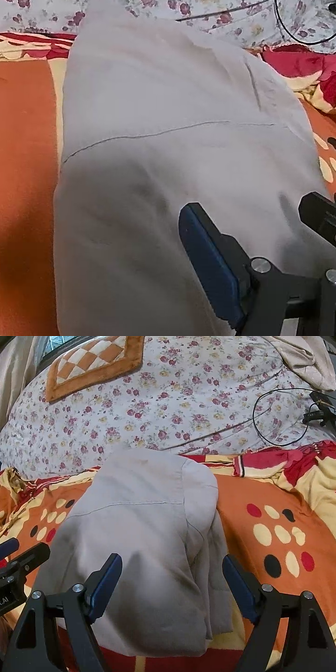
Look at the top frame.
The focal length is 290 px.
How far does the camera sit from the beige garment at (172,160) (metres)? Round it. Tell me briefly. The z-distance from the camera to the beige garment at (172,160) is 0.17 metres.
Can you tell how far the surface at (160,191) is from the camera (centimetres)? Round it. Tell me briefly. The camera sees the surface at (160,191) at a depth of 16 centimetres.
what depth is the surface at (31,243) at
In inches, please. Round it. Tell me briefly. In camera coordinates, the surface at (31,243) has a depth of 7 inches.
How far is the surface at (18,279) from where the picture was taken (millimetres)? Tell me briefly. The range from the camera to the surface at (18,279) is 166 millimetres.
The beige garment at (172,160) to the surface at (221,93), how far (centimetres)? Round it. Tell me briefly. Going straight from the beige garment at (172,160) to the surface at (221,93) covers 9 centimetres.
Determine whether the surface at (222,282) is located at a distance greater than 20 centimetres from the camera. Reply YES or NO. NO
